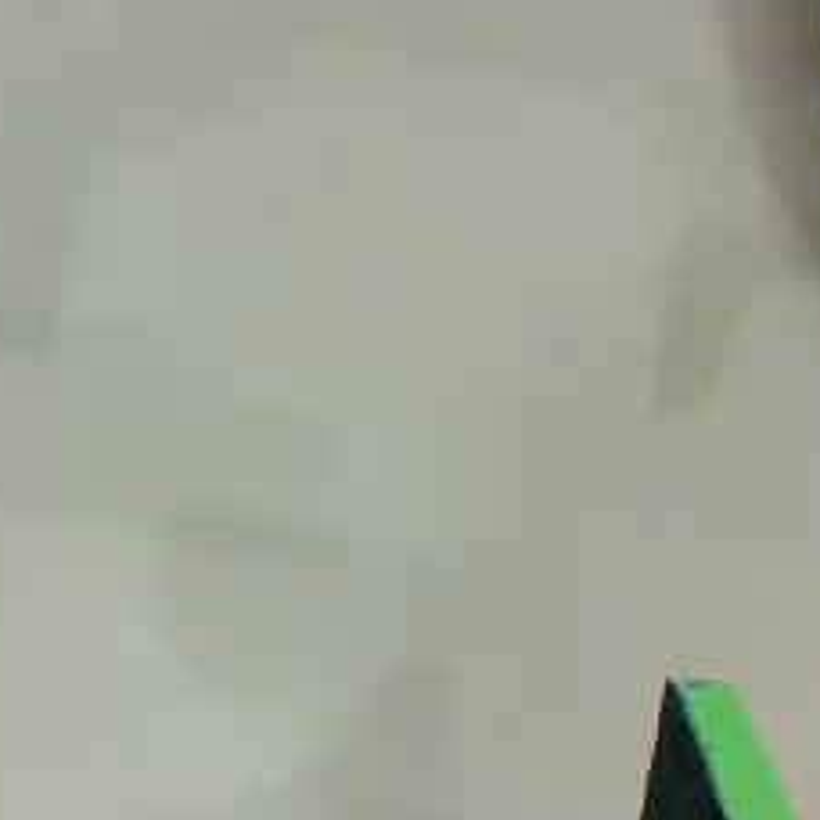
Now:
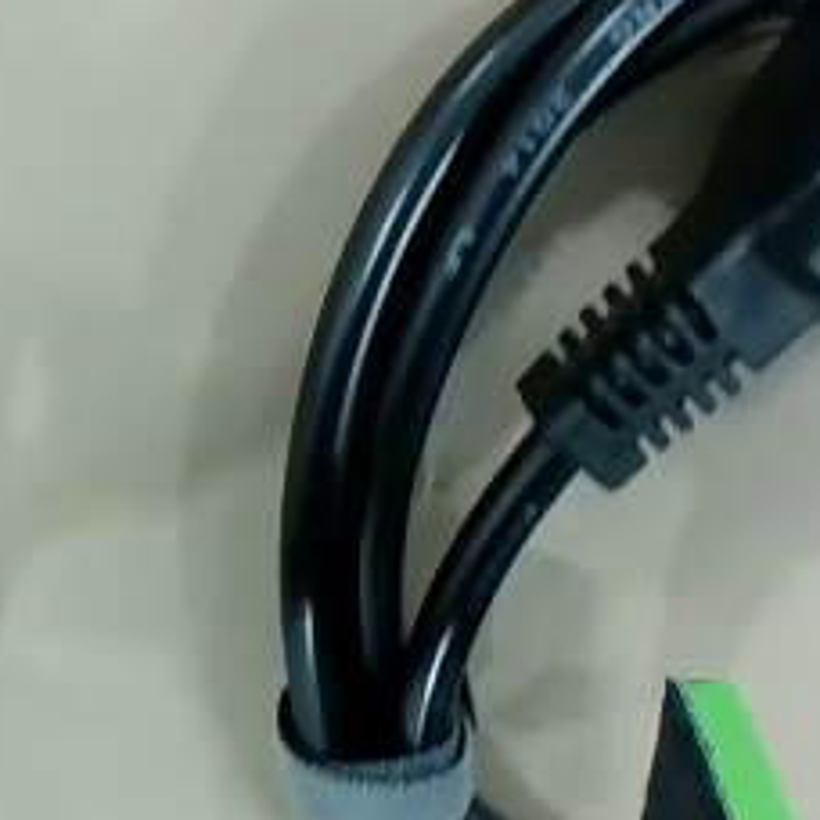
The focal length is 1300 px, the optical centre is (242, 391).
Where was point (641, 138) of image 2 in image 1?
out of view
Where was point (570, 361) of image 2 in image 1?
out of view
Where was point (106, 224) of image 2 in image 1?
out of view
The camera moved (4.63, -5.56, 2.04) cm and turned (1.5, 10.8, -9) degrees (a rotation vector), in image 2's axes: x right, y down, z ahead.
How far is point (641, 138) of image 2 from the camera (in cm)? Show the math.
Match in image 1: out of view, so can't triangulate
Estimated depth ≈ 13.0 cm
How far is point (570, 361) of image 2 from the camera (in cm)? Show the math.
Match in image 1: out of view, so can't triangulate
Estimated depth ≈ 12.0 cm
